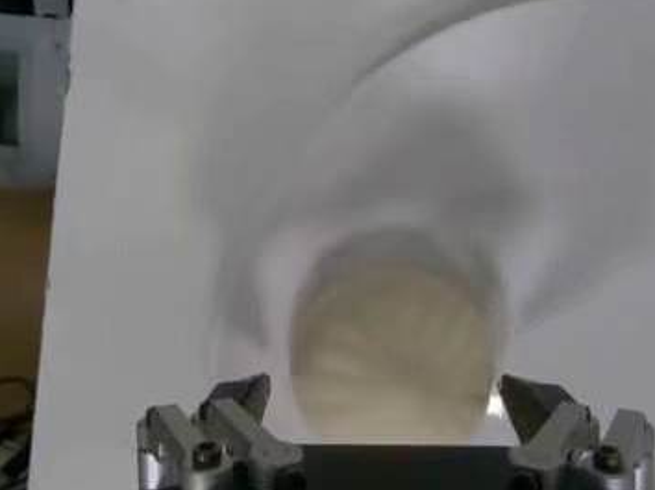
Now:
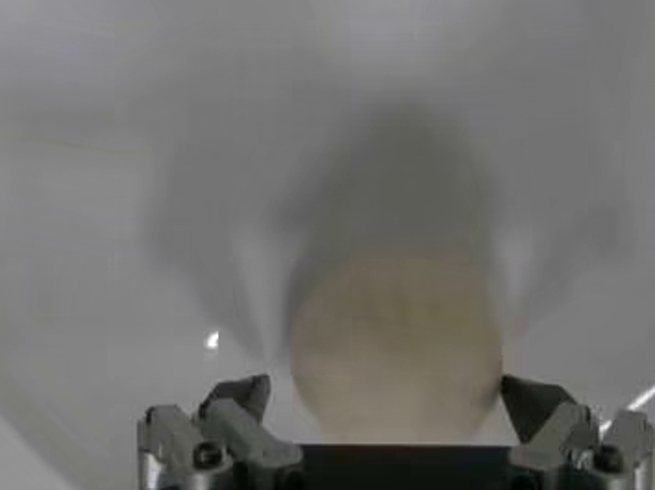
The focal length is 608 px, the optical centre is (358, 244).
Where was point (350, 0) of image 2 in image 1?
[598, 254]
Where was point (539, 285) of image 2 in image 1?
out of view
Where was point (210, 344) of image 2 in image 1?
out of view
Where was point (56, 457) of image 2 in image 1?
out of view
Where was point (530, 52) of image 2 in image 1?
out of view
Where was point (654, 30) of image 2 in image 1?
out of view
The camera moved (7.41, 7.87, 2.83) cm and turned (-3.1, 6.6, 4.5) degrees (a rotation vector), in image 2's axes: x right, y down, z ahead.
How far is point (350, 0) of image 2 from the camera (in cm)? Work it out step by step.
Same point in image 1: (598, 254)
Lens distortion: small
Without the rotation = (598, 254) rotated by (3.1, -6.6, -4.5) degrees = (519, 206)
Disparity in y = 206 - 0 = 206 px
Pixels from centre = 206 - 244 = -38 px
Depth = (focal length × move down - pixels from centre × move ahead) / disparity = (608 × 7.87 - (-38) × 2.83) / 206 = (4784.96 - (-107.54)) / 206 = 4892.5 / 206 = 23.8 cm
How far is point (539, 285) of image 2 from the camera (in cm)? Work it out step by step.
Same point in image 1: out of view, so can't triangulate
Depth ≈ 25.4 cm
